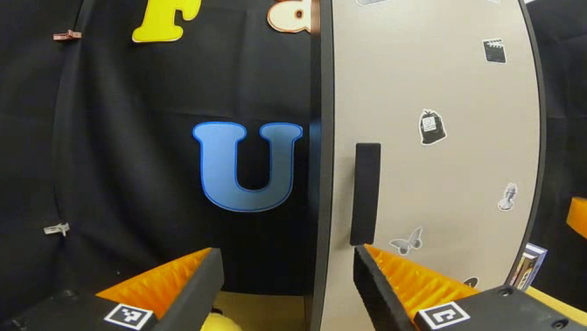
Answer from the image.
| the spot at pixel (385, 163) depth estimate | 34.8 centimetres |
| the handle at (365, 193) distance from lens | 34.0 centimetres |
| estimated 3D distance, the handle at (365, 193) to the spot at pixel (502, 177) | 25.0 centimetres |
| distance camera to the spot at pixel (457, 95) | 33.9 centimetres |
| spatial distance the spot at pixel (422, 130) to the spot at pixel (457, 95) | 8.5 centimetres |
